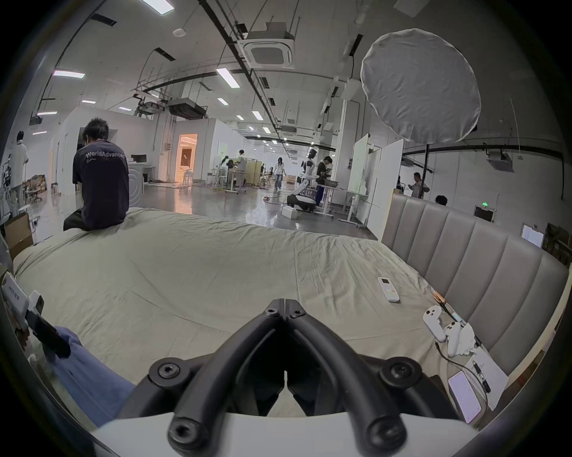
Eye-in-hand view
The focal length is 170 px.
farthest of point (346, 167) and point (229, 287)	point (346, 167)
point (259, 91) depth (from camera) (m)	5.2
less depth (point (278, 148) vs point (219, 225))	point (219, 225)
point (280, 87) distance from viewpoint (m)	5.4
